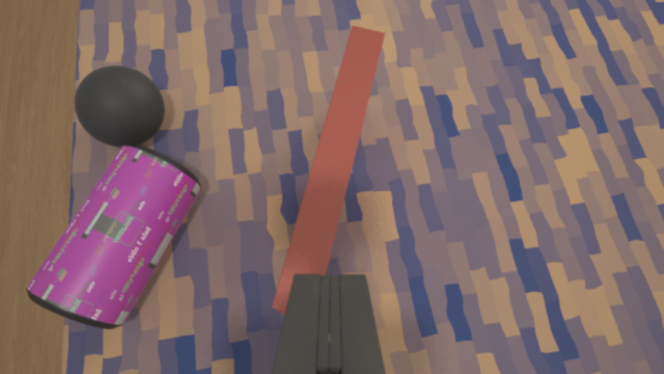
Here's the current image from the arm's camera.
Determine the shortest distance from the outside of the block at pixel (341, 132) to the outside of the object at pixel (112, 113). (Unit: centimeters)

14.1 centimetres

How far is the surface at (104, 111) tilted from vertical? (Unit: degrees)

53°

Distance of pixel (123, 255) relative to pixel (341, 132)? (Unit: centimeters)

16.8 centimetres

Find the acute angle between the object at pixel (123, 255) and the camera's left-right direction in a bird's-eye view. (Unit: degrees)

67°

